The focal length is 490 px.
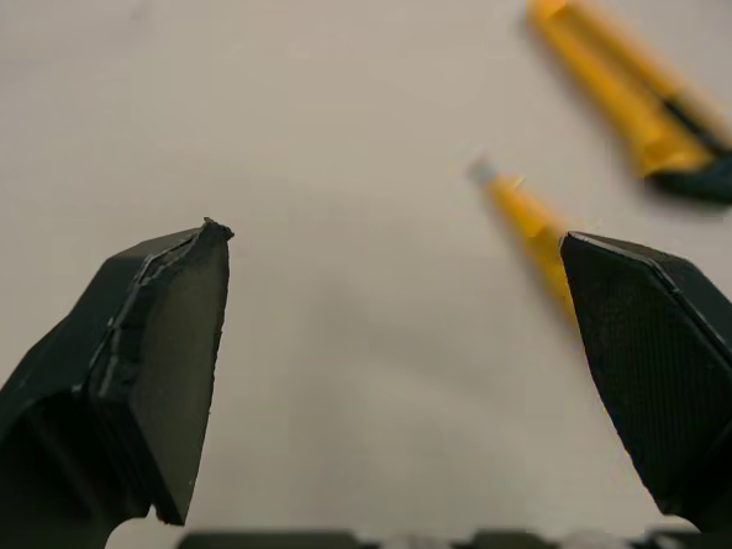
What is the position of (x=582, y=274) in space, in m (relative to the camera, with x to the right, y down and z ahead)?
(0.041, 0.000, 0.091)

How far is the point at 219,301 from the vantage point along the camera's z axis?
9.2 cm

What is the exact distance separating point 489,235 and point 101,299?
0.16 meters

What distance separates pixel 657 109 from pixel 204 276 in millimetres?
234

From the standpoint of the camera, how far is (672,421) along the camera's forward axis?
0.07 meters

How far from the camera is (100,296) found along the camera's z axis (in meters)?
0.06

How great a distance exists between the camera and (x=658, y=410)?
0.07 m

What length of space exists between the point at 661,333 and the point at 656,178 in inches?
6.65

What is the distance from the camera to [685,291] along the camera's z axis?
6.5cm

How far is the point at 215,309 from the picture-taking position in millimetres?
89

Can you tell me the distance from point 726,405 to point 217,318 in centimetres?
7.9

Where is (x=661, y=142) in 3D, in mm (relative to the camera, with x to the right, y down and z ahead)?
(131, -59, 215)

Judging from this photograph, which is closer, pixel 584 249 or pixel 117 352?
pixel 117 352

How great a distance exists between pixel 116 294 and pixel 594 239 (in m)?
0.08

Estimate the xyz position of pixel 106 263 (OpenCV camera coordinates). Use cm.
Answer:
(-3.8, -0.2, 7.1)

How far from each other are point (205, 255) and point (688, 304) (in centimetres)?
7.2

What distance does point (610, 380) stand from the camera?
0.266 feet

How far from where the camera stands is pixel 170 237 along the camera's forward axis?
0.272ft

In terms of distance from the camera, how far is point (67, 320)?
0.06 m
